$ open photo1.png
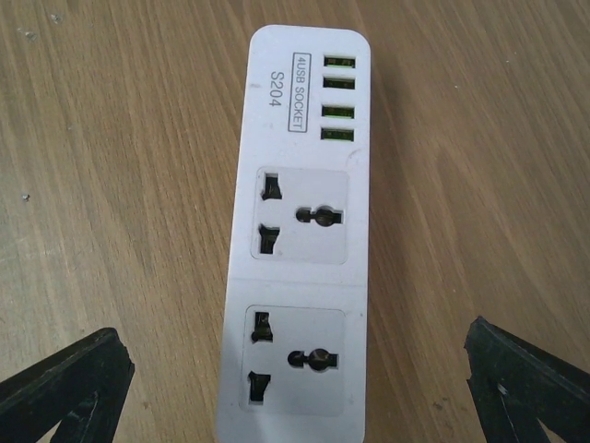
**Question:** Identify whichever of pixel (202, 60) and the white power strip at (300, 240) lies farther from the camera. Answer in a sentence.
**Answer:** Seen from the camera, of pixel (202, 60) and the white power strip at (300, 240) the further one is pixel (202, 60).

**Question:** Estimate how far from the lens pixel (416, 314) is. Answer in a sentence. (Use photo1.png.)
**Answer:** Looking through the camera, pixel (416, 314) is about 15.3 cm away.

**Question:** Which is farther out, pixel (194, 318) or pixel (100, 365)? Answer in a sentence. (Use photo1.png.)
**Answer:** Ranking pixel (194, 318) and pixel (100, 365) by depth, the farther comes out as pixel (194, 318).

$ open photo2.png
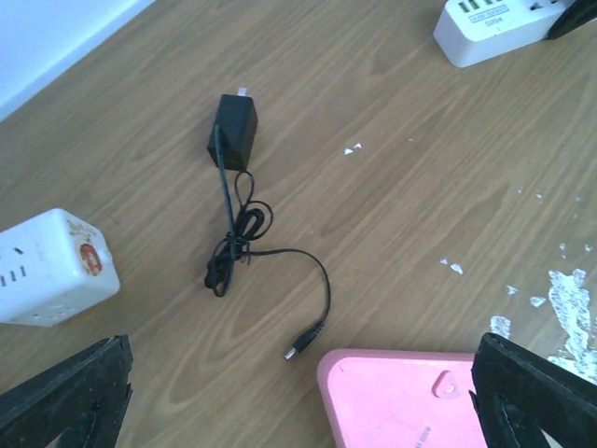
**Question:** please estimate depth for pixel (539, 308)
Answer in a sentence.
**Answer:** The camera sees pixel (539, 308) at a depth of 25.5 cm.

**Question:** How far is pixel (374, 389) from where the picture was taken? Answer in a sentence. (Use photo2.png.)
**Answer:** Judging by eye, pixel (374, 389) is 20.0 cm from the camera.

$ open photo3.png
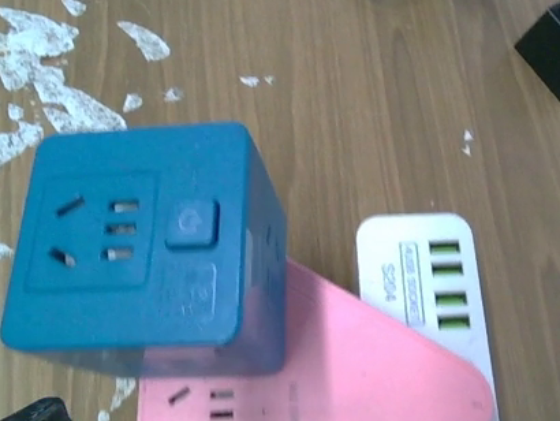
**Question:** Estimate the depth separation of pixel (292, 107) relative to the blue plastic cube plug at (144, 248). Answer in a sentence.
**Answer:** Relative to the blue plastic cube plug at (144, 248), pixel (292, 107) is further back by 14.2 cm.

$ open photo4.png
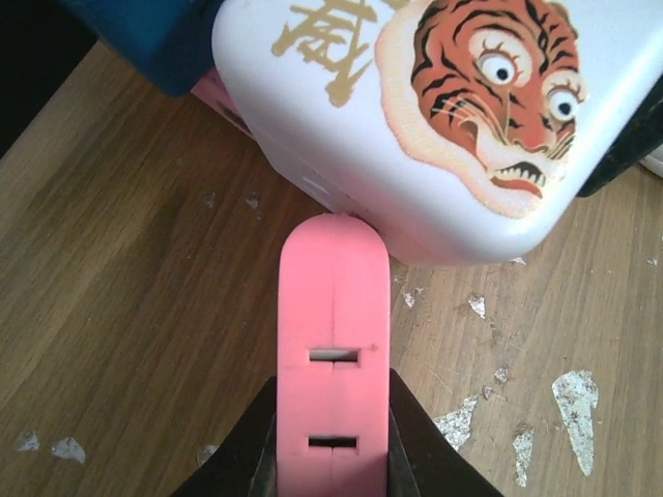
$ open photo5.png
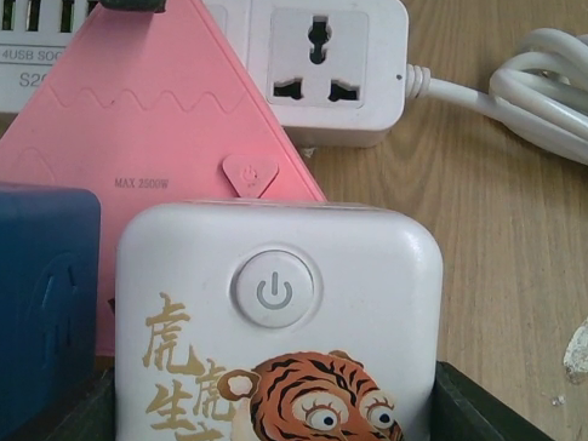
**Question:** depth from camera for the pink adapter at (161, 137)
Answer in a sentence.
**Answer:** The camera is separated from the pink adapter at (161, 137) by 13.4 cm.

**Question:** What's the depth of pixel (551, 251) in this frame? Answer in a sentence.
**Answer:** In camera coordinates, pixel (551, 251) has a depth of 18.1 cm.

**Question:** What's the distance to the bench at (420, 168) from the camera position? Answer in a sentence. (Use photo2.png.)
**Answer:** The estimated depth of the bench at (420, 168) from the camera is 29.4 cm.

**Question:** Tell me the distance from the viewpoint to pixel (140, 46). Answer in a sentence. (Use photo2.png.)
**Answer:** Relative to the camera, pixel (140, 46) sits at a depth of 34.9 cm.

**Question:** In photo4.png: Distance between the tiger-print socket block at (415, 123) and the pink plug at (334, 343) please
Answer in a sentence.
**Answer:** The tiger-print socket block at (415, 123) and the pink plug at (334, 343) are 3.2 cm apart.

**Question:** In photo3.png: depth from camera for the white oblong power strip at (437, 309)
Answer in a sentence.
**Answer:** The white oblong power strip at (437, 309) lies at roughly 20.3 cm from the camera.

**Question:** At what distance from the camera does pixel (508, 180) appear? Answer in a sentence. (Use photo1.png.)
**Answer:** Pixel (508, 180) has a depth from the camera of 16.6 cm.

